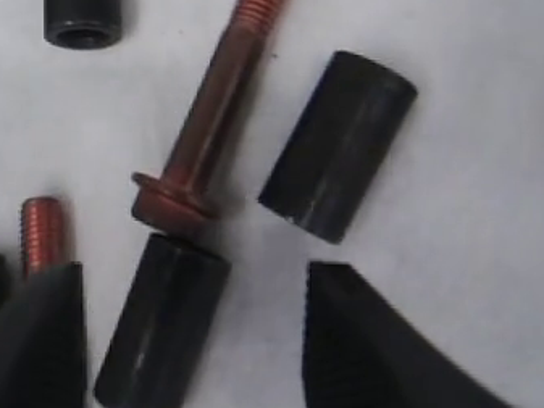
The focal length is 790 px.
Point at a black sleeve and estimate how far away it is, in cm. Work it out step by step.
Pixel: (160, 331)
Endpoints: (120, 317), (202, 348)
Size in the image = √((202 - 120)² + (348 - 317)²) = 88 px
Actual size ≈ 1.7 cm
Distance from the camera = focal length · actual size / size in the image = 790 · 1.7 / 88 = 15.3 cm
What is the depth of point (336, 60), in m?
0.149
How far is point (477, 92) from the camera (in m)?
0.151
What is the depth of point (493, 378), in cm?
14.1
